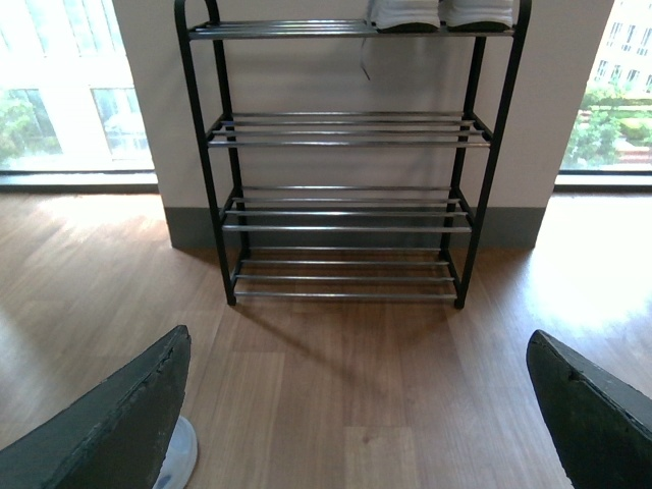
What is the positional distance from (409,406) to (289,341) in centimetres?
25.9

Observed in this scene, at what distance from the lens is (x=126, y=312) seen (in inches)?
34.41

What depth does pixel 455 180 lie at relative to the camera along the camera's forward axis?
935 mm

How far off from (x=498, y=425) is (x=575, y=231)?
2.375 feet

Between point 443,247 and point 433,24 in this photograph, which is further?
point 443,247

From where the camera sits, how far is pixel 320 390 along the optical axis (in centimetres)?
70.5

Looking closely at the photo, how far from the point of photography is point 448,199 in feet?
3.140

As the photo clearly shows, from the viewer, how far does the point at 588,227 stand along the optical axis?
1.139 metres

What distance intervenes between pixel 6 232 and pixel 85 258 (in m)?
0.329

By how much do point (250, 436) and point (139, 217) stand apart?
2.769 ft

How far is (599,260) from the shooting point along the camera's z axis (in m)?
1.008

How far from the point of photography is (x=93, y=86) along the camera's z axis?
4.005 feet

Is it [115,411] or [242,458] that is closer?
[115,411]

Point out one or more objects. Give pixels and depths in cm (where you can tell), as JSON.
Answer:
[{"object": "shoe rack", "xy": [346, 227]}, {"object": "pale blue slide", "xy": [174, 456], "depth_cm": 61.0}]

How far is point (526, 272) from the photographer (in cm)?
97.7

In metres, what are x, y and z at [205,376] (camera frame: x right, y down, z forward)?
(-0.219, 0.230, 0.732)

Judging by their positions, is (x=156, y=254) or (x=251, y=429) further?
(x=156, y=254)

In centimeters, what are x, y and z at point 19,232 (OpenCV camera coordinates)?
(-89.5, -4.9, 117.4)
